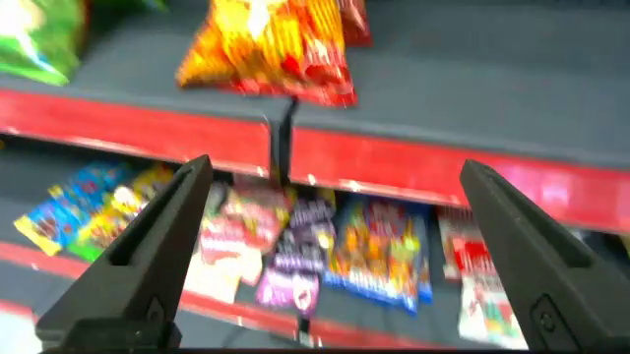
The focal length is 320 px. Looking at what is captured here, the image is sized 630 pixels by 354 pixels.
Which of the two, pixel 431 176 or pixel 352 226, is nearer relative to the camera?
pixel 431 176

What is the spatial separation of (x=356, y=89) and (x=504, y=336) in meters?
0.473

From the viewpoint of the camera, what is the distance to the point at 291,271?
585 mm

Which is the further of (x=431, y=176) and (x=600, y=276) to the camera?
(x=431, y=176)

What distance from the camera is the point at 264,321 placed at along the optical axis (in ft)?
1.802

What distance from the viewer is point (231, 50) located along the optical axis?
244mm

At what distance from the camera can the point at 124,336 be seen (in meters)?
0.060

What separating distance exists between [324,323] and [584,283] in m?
0.503

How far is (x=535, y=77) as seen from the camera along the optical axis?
28.8 cm

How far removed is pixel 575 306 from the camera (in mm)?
70

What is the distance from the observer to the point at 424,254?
1.934 ft

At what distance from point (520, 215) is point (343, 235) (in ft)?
1.718

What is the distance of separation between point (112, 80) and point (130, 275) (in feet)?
0.963

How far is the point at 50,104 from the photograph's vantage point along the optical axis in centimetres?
29.0

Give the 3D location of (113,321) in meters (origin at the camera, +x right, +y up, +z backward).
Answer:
(-0.039, -0.027, -0.062)

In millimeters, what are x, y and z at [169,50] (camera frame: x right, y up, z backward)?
(-153, 139, -338)

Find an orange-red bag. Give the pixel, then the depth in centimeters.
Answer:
(271,44), 23.5 centimeters
